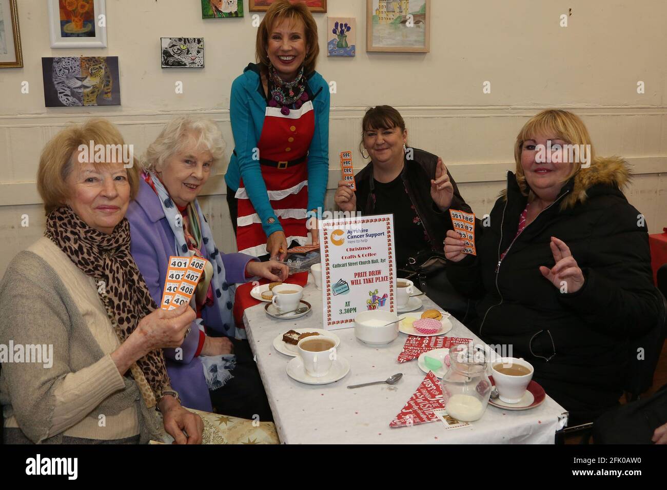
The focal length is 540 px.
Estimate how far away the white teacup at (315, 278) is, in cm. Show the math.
Endpoints: (316, 263), (319, 289)
Real span ≈ 11.2 cm
Span in the image = √((319 − 316)² + (289 − 263)²) = 26 px
Depth = focal length × real span ÷ span in the image = 540 × 11.2 ÷ 26 = 232.6 cm
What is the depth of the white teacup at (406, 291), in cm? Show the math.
Endpoints: (402, 278), (402, 307)
Real span ≈ 10.8 cm
Span in the image = 307 − 278 = 29 px
Depth = focal length × real span ÷ span in the image = 540 × 10.8 ÷ 29 = 201.1 cm
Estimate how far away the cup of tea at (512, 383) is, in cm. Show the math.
Endpoints: (512, 357), (512, 404)
Real span ≈ 11.5 cm
Span in the image = 404 − 357 = 47 px
Depth = focal length × real span ÷ span in the image = 540 × 11.5 ÷ 47 = 132.1 cm
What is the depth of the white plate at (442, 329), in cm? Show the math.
Endpoints: (398, 324), (452, 324)
Real span ≈ 18.1 cm
Span in the image = 452 − 398 = 54 px
Depth = focal length × real span ÷ span in the image = 540 × 18.1 ÷ 54 = 181.0 cm
